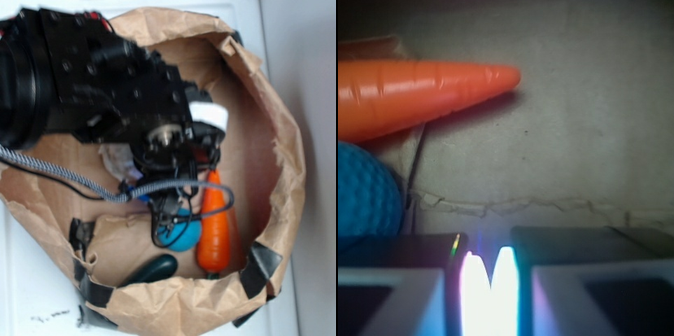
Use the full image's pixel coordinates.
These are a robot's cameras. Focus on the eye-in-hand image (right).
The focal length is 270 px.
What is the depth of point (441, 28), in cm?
9.5
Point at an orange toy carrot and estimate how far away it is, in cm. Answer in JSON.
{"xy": [369, 103], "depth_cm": 7.4}
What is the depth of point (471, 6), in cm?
9.2
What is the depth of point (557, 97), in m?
0.09
